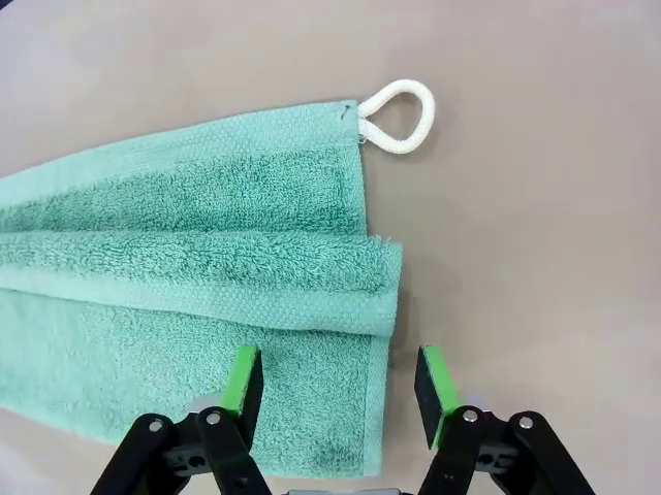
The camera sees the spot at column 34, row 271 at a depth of 15.8 cm.
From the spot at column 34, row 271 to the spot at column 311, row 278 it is 15.7 cm.
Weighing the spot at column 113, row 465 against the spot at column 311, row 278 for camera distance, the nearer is the spot at column 113, row 465.
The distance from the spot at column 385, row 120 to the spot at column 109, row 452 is 27.0 cm.
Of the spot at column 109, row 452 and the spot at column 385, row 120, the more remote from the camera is the spot at column 109, row 452.
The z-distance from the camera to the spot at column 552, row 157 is 13.1 cm.
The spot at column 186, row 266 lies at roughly 14.2 cm from the camera.
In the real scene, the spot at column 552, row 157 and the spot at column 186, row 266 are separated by 15.5 cm, point to point.
